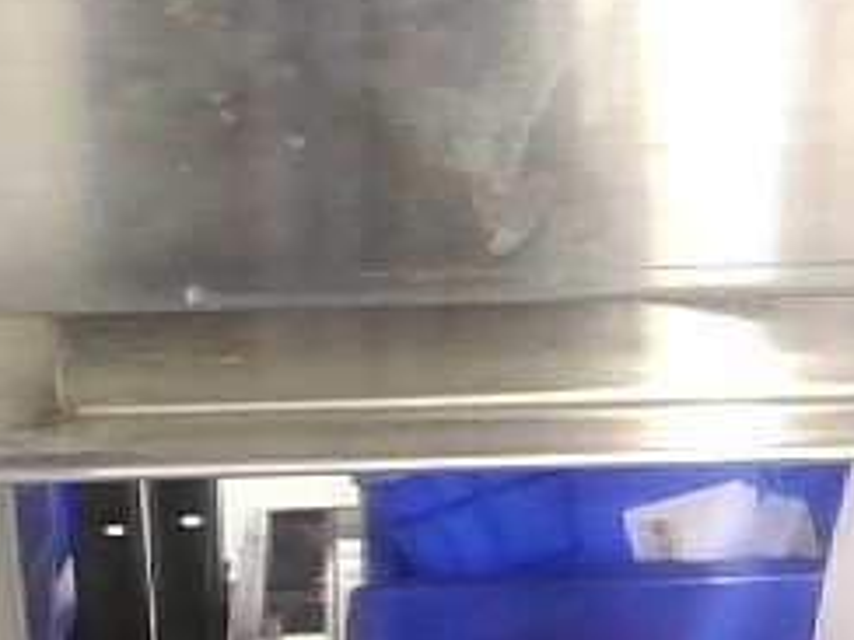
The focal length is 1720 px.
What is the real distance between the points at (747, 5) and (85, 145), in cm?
11.0
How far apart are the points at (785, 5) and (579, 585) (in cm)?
66.4
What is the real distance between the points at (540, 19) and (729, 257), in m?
0.05
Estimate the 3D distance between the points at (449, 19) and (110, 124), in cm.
5.8
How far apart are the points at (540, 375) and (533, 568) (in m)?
0.63
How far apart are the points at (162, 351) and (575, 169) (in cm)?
8.8
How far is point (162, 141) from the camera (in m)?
0.28
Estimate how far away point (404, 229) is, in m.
0.29
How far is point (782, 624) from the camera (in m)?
0.90
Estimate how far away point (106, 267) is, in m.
0.29
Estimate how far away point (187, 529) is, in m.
1.25
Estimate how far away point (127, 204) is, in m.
0.28
